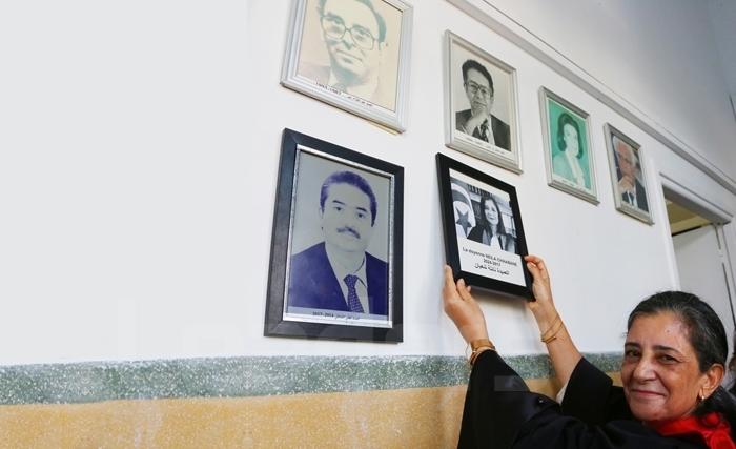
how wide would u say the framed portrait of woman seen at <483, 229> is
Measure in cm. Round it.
19
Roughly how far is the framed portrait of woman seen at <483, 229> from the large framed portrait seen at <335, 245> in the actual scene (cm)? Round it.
41
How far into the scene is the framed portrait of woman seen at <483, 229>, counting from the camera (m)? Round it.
1.20
